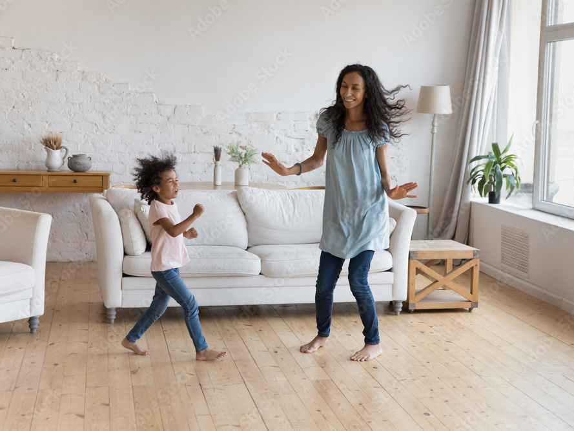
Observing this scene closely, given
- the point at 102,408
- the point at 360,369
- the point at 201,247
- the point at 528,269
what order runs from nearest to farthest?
the point at 102,408 → the point at 360,369 → the point at 201,247 → the point at 528,269

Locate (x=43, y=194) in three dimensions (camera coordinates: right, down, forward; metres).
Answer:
(-2.08, -0.18, 5.36)

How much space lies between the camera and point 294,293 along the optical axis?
12.5 feet

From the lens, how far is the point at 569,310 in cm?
408

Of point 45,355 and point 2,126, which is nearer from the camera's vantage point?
point 45,355

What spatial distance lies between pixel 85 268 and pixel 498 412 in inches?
146

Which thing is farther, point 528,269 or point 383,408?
point 528,269

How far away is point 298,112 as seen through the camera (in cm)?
563

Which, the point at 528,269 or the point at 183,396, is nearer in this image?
the point at 183,396

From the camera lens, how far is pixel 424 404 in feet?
8.64

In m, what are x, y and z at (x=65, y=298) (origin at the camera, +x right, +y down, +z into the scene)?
(-1.50, 0.56, 4.26)

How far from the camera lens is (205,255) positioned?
368 cm

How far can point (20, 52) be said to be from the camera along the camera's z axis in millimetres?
5162

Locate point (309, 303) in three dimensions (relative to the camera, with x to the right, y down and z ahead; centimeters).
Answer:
(15, 58, 414)

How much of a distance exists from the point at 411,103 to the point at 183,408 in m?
4.00

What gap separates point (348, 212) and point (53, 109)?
330cm

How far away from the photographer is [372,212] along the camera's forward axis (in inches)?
119

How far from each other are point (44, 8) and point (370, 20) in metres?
2.77

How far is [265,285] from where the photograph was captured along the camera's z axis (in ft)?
12.3

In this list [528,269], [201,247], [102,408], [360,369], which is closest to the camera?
[102,408]

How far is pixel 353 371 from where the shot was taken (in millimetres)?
2996

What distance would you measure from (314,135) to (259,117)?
51cm

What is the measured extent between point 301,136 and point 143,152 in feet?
4.63
